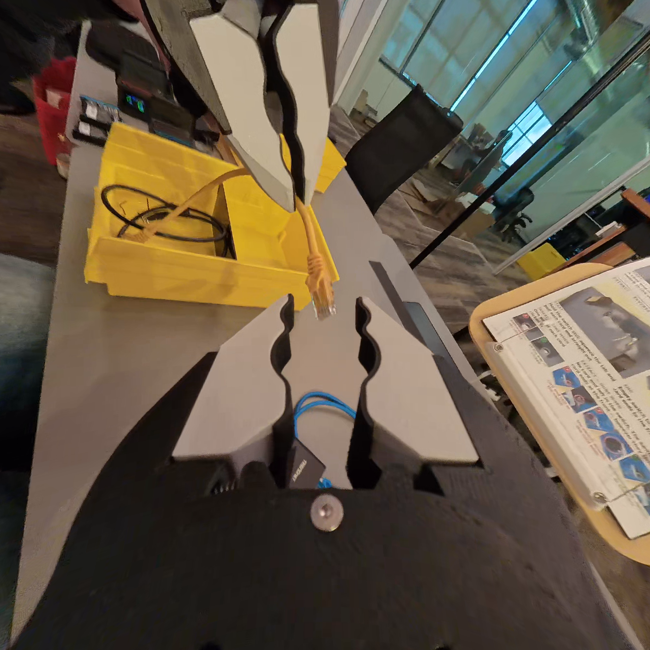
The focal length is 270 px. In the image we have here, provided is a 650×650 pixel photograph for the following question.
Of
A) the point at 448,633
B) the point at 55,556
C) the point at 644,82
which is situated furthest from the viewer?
the point at 644,82

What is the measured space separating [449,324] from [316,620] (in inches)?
97.63

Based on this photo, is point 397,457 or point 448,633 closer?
point 448,633

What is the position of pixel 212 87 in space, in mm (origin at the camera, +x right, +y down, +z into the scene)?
(-53, -112, 129)

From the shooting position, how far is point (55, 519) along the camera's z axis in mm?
212

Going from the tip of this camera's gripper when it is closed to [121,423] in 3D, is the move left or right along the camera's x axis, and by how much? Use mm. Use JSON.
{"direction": "left", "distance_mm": 198}

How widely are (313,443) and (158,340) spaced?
0.756 feet

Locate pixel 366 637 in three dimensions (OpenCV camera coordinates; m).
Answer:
(0.006, 0.043, 0.037)

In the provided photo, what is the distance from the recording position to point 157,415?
0.234 feet

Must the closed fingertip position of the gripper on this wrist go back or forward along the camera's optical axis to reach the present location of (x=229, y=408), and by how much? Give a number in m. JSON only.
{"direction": "back", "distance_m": 0.079}

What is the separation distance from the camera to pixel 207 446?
0.07m

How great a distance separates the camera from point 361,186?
1263 millimetres

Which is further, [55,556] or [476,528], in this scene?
[55,556]

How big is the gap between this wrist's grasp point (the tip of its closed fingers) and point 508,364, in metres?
0.34

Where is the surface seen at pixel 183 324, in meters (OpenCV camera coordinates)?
(-0.184, -0.001, 0.354)

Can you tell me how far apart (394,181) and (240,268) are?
3.451ft

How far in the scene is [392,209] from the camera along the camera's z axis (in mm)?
3129

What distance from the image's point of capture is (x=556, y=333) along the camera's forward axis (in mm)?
390

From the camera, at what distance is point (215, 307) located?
0.39 meters

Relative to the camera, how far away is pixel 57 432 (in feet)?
0.78

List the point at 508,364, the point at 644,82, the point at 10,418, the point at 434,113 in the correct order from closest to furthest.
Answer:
the point at 10,418 < the point at 508,364 < the point at 434,113 < the point at 644,82

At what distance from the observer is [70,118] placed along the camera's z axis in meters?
0.47

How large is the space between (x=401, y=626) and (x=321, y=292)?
125mm

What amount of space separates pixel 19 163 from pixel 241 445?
5.768ft

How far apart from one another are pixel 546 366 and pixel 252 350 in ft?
1.43

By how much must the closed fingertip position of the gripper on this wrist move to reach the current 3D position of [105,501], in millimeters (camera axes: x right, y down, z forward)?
(-44, 50, -98)

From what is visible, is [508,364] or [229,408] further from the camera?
[508,364]
